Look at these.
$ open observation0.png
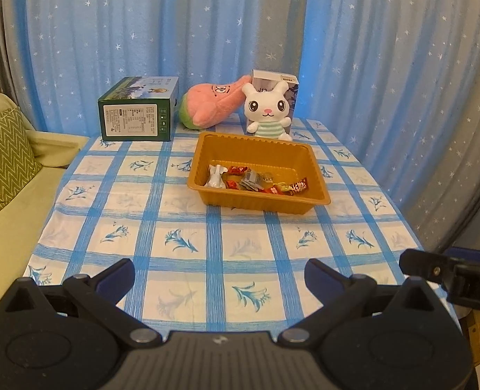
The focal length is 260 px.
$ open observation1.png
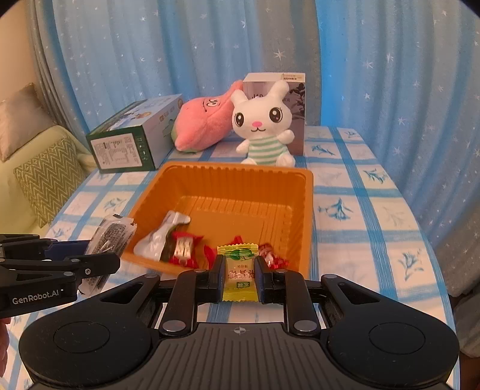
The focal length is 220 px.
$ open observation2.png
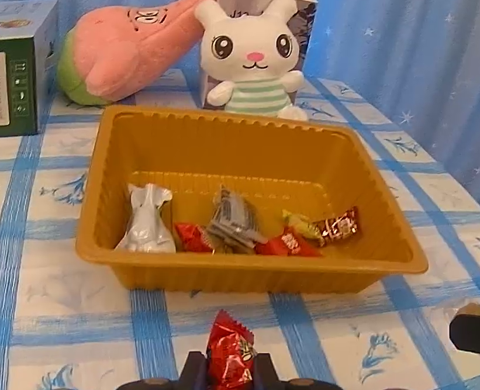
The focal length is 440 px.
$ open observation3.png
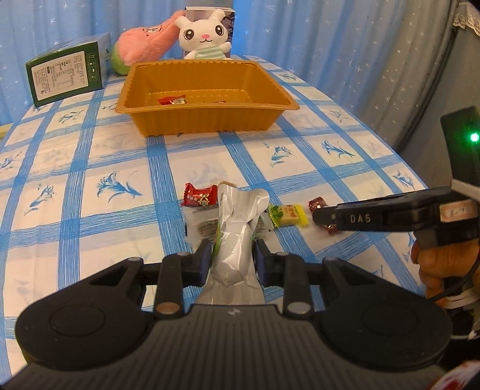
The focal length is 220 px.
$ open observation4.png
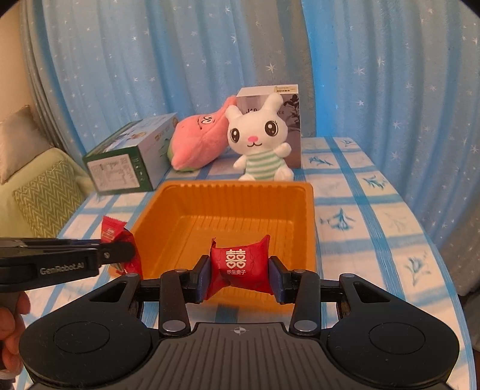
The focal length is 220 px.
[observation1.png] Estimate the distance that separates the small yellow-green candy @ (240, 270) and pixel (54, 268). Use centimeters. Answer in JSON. {"answer_cm": 13}
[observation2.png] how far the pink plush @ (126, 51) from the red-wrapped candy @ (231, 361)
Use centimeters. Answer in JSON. {"answer_cm": 48}
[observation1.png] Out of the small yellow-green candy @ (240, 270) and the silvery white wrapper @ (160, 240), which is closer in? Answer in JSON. {"answer": "small yellow-green candy"}
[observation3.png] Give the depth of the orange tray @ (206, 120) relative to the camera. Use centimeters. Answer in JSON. {"answer_cm": 33}
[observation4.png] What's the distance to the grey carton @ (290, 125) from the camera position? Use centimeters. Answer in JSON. {"answer_cm": 46}
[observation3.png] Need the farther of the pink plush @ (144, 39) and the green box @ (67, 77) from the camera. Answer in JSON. {"answer": "pink plush"}
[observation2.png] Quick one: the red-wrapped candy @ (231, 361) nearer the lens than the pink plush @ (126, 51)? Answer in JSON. {"answer": true}
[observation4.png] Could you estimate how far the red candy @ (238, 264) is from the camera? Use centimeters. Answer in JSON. {"answer_cm": 14}
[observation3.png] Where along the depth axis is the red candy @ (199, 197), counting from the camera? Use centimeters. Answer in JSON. {"answer_cm": 24}
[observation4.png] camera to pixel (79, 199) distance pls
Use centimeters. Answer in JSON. {"answer_cm": 107}
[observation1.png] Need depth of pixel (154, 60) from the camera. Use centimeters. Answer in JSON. {"answer_cm": 67}
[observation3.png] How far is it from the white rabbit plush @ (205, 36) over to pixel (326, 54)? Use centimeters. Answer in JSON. {"answer_cm": 58}
